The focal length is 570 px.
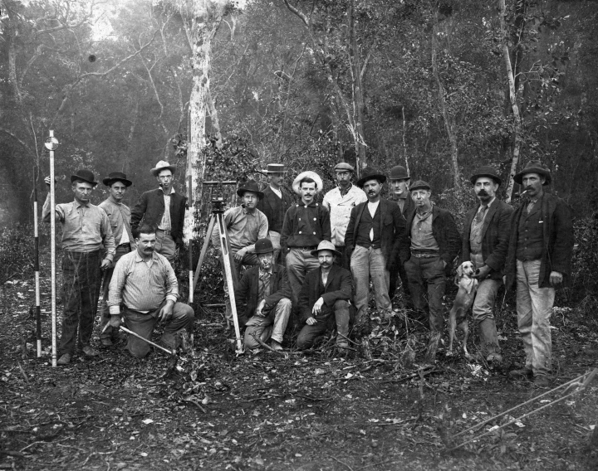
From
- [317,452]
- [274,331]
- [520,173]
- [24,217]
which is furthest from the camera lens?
[24,217]

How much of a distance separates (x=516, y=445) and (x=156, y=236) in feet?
16.7

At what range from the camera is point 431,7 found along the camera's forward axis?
1438 centimetres

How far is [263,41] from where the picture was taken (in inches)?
941

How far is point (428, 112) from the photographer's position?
51.5 ft

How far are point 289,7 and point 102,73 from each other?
1589 cm

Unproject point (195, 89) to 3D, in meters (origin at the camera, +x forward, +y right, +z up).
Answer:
(11.87, -2.14, 3.01)

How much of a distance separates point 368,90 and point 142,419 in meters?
15.9

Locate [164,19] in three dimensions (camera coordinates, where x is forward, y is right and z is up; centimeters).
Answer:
(2920, -686, 1099)

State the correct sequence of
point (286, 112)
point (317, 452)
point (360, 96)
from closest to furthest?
point (317, 452) → point (360, 96) → point (286, 112)

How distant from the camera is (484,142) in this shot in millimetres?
15500

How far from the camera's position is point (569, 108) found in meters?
19.3

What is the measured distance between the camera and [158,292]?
665cm

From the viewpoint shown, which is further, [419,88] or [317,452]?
[419,88]

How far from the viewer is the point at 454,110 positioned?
14.8m

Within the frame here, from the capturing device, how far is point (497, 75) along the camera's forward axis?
1897 cm

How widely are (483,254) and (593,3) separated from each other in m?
16.0

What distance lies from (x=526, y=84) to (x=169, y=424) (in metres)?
12.8

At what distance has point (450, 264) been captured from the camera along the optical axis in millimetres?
6766

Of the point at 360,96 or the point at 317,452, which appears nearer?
the point at 317,452

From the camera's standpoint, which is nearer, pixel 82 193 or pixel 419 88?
pixel 82 193

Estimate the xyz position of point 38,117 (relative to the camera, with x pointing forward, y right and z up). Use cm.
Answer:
(2309, -1046, 476)

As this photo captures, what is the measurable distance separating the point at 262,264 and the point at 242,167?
10.9 ft
